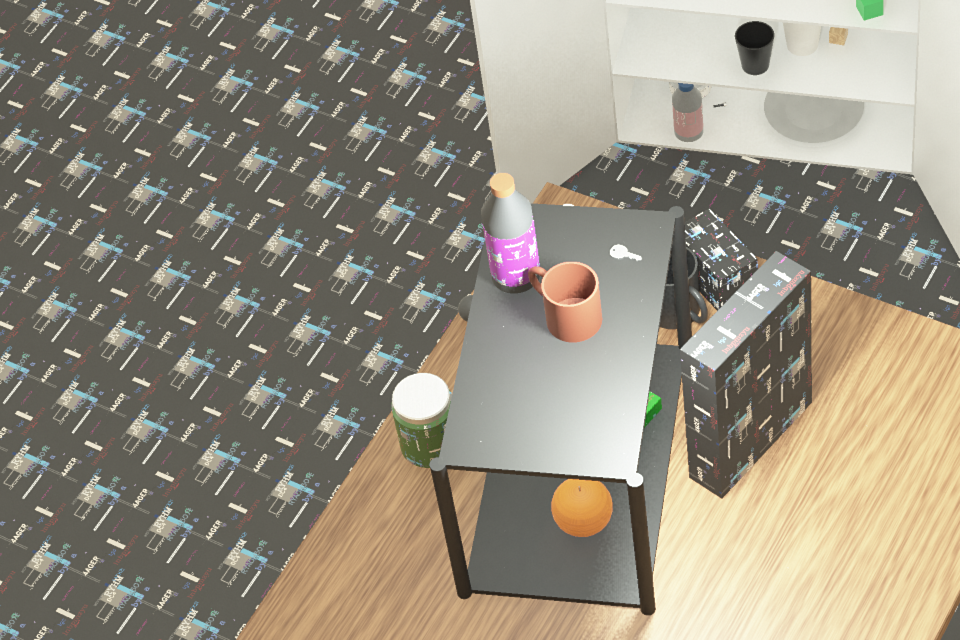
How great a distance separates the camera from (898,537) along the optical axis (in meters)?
3.431

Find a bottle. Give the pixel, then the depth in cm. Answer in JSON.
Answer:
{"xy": [509, 235], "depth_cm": 326.4}

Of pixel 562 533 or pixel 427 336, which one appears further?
pixel 427 336

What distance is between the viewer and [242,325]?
4.959m

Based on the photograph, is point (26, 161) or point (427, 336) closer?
point (427, 336)

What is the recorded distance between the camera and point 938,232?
4918 millimetres

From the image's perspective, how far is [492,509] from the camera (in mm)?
3514

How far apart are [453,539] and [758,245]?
1768 mm

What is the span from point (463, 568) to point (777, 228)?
176.1 cm

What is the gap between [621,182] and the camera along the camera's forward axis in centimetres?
507.7

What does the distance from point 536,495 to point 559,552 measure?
0.098 m

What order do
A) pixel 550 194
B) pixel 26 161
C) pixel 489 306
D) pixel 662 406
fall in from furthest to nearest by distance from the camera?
1. pixel 26 161
2. pixel 550 194
3. pixel 662 406
4. pixel 489 306

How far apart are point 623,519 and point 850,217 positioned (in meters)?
1.638

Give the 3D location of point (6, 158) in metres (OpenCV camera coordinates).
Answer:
(-0.972, -0.332, 5.290)

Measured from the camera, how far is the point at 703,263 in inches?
143.42

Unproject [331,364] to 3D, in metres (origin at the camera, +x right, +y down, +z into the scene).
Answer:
(-0.281, 0.084, 4.879)

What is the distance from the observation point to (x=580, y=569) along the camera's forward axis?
3441 mm

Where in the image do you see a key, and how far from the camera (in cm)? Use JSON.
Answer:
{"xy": [622, 253], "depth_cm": 337.5}

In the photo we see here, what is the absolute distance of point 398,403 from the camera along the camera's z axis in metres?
3.504
